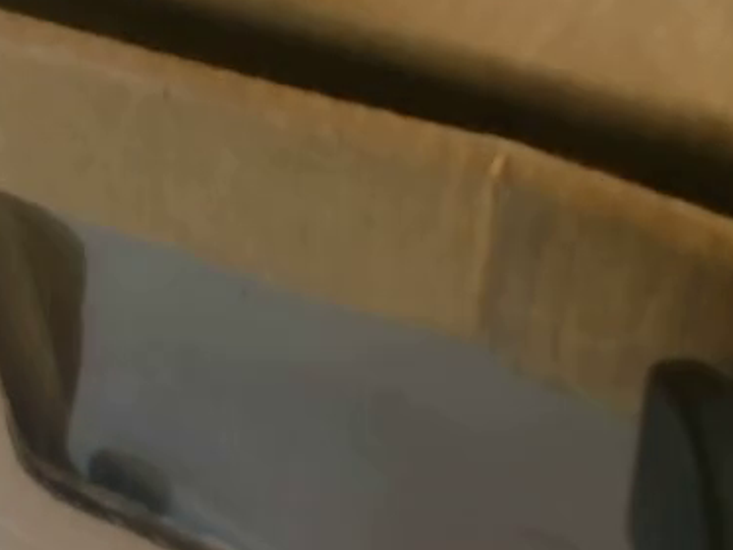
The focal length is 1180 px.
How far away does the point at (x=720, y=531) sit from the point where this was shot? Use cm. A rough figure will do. 8 cm from the camera.
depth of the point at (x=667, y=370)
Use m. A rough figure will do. Roughly 0.11 m from the viewpoint.
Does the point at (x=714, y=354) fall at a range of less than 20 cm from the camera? yes
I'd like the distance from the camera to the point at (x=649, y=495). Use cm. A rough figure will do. I'd estimate 11 cm.
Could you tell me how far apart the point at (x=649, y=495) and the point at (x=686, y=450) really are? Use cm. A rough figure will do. roughly 2 cm
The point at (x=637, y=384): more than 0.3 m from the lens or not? no
